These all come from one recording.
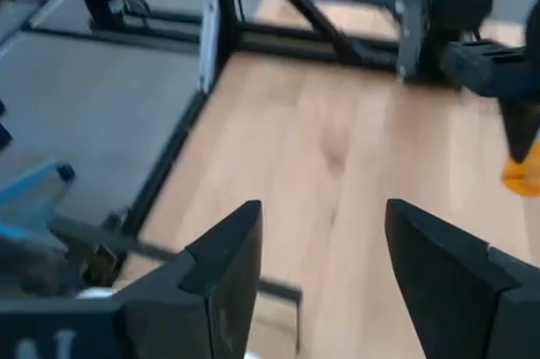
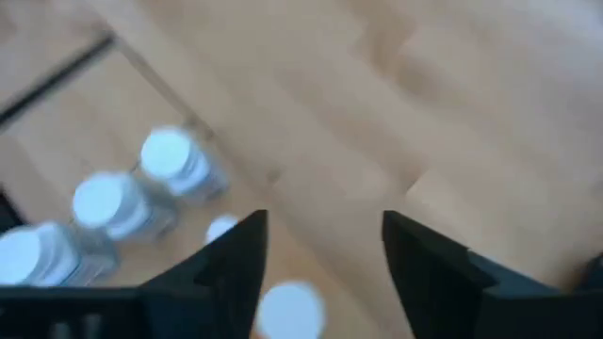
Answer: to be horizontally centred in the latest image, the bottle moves right.
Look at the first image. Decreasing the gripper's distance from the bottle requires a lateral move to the right.
